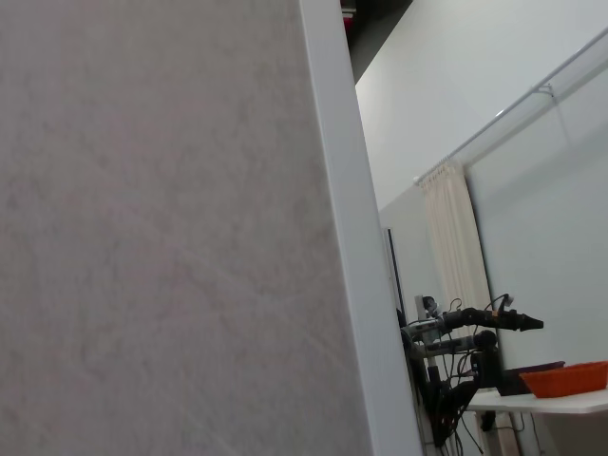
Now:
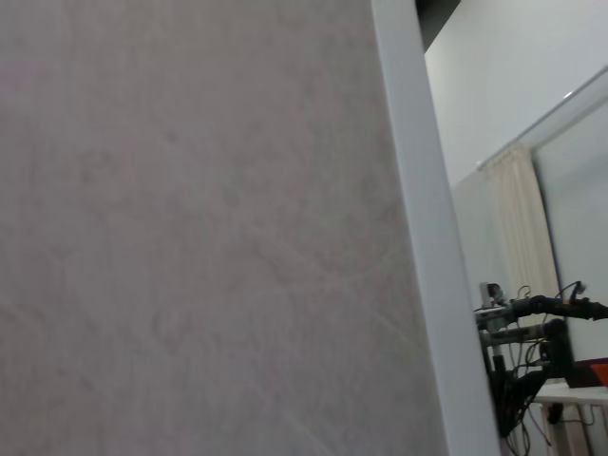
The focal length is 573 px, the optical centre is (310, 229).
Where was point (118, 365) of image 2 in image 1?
[43, 394]
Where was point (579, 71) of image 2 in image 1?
[508, 93]
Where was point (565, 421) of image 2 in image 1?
[498, 428]
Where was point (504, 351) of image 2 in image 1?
[438, 362]
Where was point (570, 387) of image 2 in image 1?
[501, 395]
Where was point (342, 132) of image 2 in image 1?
[275, 158]
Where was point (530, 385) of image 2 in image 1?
[462, 395]
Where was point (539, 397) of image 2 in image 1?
[471, 406]
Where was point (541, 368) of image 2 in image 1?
[472, 378]
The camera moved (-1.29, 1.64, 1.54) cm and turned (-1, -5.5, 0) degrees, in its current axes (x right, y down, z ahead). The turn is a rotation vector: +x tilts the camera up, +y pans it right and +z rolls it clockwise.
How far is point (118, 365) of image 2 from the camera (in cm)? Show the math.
Same point in image 1: (43, 394)
Lens distortion: small
With the camera's turn undone = (43, 394) rotated by (1, 5.5, 0) degrees = (108, 377)
Shift in y = 377 - 365 = 12 px
Pixels from centre = 377 - 229 = 148 px
Depth = (focal length × move down - pixels from centre × move ahead) / shift = (573 × 1.64 - 148 × 1.54) / 12 = (939.72 - 227.92) / 12 = 711.8 / 12 = 59.3 cm
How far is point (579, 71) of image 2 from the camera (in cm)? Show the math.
Same point in image 1: (508, 93)
Lens distortion: small
With the camera's turn undone = (508, 93) rotated by (1, 5.5, 0) degrees = (573, 77)
Shift in x = 573 - 579 = -6 px, too small to triangulate
Depth by eye ≈ 232.9 cm
